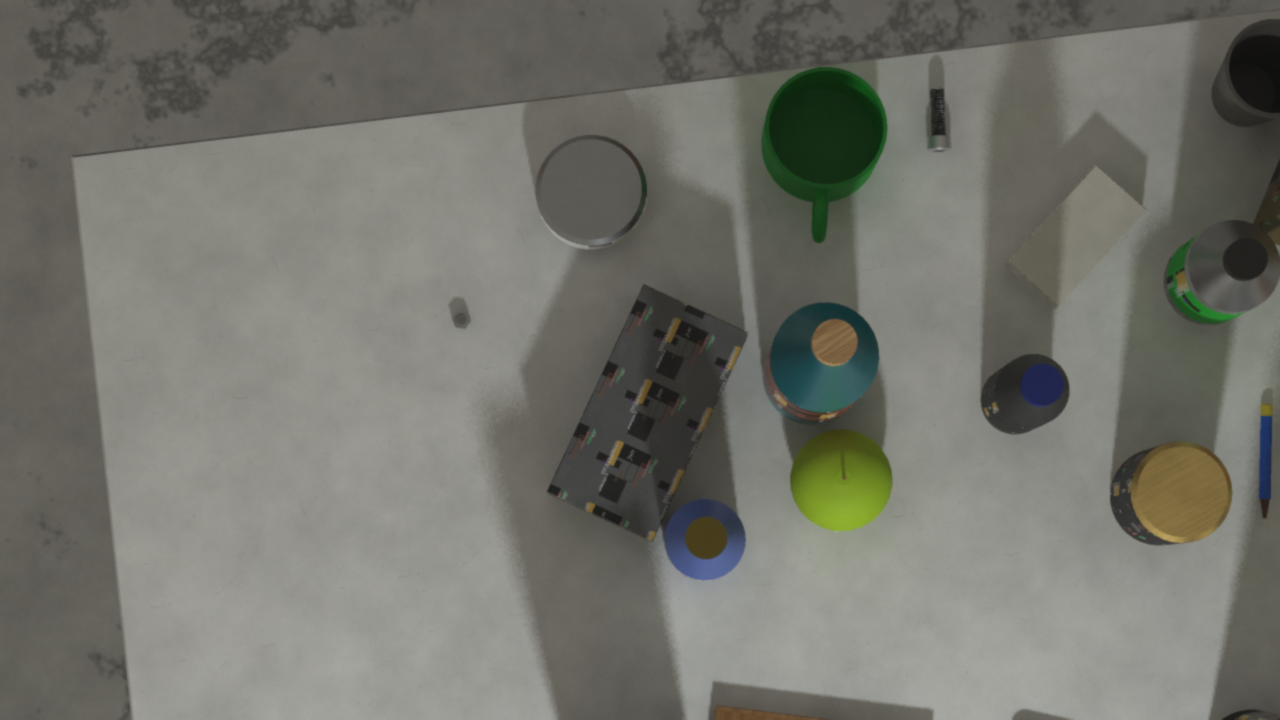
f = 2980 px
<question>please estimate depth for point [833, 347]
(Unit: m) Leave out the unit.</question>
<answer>1.98</answer>
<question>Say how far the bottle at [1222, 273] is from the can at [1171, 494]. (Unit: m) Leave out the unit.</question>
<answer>0.16</answer>
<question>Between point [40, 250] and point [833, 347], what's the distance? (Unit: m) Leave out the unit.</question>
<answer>1.32</answer>
